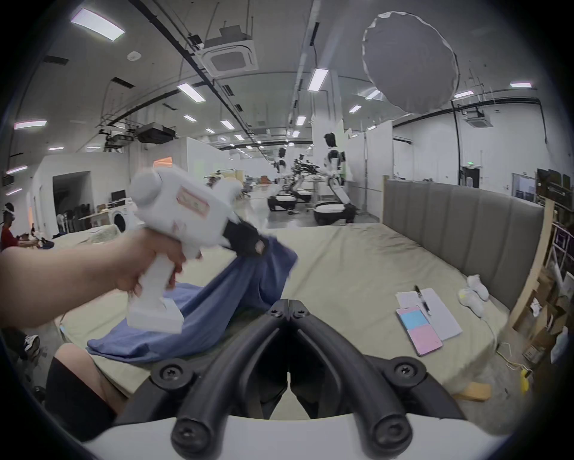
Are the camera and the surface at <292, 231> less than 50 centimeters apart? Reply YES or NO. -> NO.
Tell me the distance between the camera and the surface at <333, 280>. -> 57.6 centimeters.
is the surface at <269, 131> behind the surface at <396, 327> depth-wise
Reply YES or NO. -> YES.
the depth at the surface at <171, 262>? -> 18.0 centimeters.
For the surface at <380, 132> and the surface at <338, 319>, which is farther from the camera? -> The surface at <380, 132>.
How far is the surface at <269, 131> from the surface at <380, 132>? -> 702.4 centimeters.
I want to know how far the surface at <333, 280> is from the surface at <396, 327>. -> 28.0 centimeters.
